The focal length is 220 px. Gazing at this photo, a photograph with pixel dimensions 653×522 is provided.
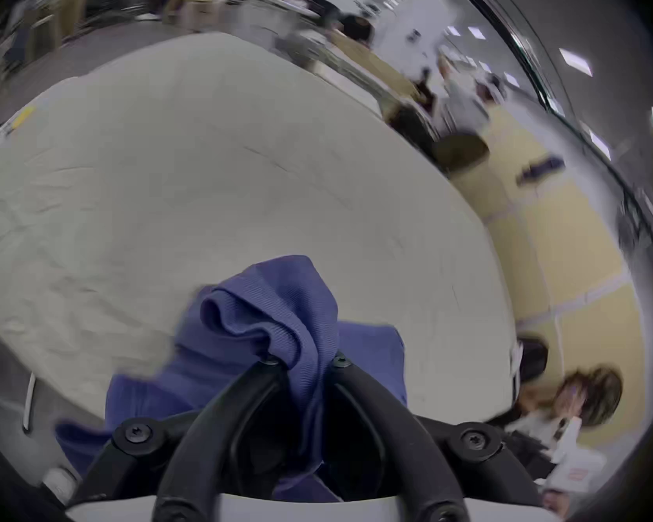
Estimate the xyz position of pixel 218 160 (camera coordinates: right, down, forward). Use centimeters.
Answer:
(-17.9, -16.6, 31.6)

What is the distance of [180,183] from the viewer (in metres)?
0.265

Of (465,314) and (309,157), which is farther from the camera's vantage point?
(465,314)

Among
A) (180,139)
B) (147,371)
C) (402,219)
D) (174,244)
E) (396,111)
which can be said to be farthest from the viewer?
(396,111)

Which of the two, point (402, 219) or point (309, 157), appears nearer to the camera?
point (309, 157)

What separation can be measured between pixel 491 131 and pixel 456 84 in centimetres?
131.3

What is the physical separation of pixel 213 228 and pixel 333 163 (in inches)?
13.27

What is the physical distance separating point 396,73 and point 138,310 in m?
1.222

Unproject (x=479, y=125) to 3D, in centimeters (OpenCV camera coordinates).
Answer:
(114.2, -96.4, 118.1)

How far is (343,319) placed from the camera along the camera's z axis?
0.341 m

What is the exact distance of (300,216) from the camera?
0.373 meters

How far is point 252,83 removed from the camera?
461 millimetres

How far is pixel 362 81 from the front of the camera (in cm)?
137.6

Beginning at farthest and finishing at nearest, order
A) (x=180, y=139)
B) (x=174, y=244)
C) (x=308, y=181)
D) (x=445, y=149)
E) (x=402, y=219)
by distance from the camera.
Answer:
(x=445, y=149) → (x=402, y=219) → (x=308, y=181) → (x=180, y=139) → (x=174, y=244)

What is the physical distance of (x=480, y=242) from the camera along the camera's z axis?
1.062 metres

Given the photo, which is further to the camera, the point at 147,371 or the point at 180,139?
the point at 180,139

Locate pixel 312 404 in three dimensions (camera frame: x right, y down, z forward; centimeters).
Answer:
(-0.5, 6.2, 8.3)

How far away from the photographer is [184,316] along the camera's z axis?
0.214 meters

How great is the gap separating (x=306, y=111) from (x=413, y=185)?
44.7 cm

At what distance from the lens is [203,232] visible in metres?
0.265

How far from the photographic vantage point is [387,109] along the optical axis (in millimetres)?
1092

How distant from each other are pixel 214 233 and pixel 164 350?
6.48 inches

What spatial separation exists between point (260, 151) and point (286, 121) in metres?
0.159
